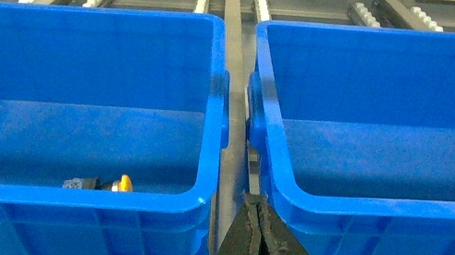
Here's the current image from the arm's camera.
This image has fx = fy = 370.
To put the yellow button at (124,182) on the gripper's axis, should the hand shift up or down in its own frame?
Down
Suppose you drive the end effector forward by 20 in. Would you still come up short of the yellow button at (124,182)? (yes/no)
No
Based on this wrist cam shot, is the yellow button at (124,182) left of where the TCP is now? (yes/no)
Yes
